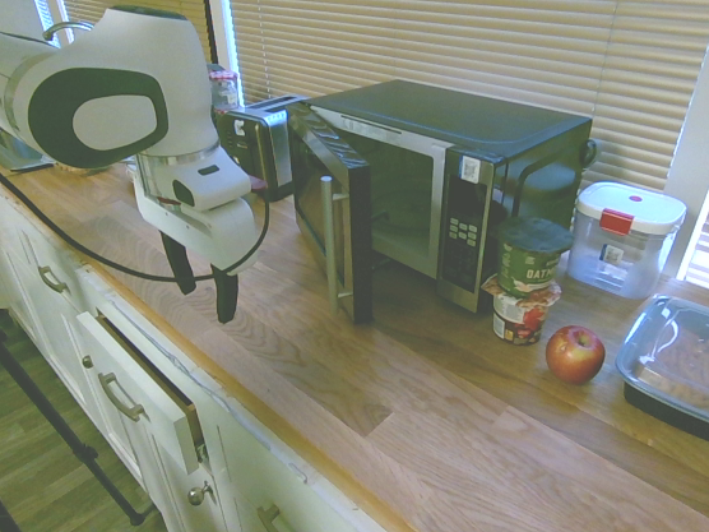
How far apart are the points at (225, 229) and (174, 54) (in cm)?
16.8
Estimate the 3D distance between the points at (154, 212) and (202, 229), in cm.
10.4
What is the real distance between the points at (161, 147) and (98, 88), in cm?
9.4
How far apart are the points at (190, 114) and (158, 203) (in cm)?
14.3
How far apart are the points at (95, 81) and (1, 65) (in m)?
0.102
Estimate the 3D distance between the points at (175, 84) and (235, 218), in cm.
13.8
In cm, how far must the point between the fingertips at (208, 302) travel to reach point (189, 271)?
5.0
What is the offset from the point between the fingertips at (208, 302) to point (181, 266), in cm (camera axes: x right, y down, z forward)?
-3.3, -4.8, -0.3
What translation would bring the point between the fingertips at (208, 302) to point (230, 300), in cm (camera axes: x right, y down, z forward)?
4.1, -0.8, -4.4
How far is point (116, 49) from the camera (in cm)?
43.3
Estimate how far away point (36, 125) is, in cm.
40.4
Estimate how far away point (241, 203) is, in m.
0.529
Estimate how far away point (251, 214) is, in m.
0.534
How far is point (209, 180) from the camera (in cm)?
50.6
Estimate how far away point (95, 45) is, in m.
0.426
